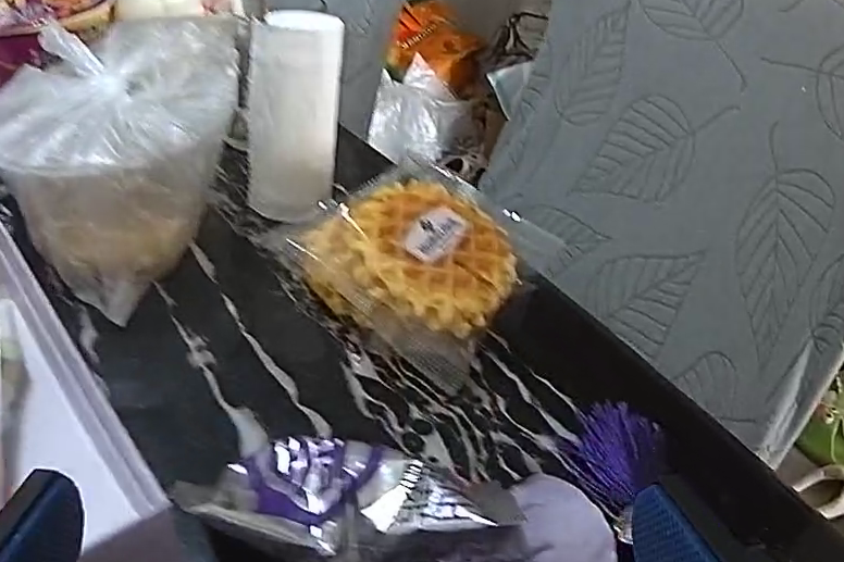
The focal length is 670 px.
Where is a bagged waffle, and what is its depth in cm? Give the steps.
Location: (418, 260)
Opposite edges: (338, 204), (500, 312)
Apparent size = √((500 - 338)² + (312 - 204)²) = 195 px
True size ≈ 9.8 cm
Distance from the camera = focal length × true size / apparent size = 670 × 9.8 / 195 = 33.7 cm
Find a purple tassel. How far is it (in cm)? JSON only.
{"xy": [617, 451], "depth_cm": 28.9}
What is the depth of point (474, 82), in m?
2.043
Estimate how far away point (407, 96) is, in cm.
181.1
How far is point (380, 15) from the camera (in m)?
0.649
